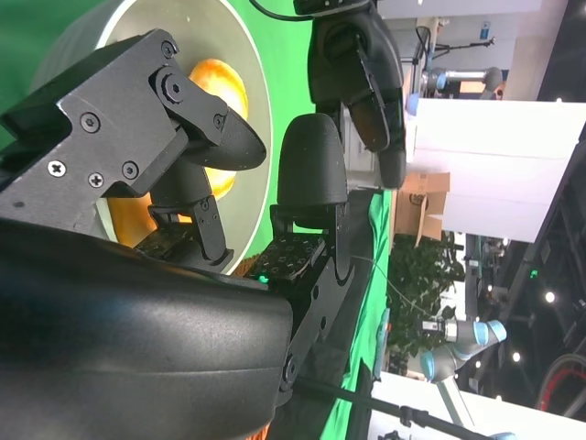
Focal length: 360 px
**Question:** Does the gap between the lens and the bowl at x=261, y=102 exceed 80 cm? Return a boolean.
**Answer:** false

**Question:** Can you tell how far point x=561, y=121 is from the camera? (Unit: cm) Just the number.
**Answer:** 195.7

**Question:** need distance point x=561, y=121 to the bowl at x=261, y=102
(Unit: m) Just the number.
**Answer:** 2.267

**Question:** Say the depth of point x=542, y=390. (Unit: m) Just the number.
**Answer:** 4.888

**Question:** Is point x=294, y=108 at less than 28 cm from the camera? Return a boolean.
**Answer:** false

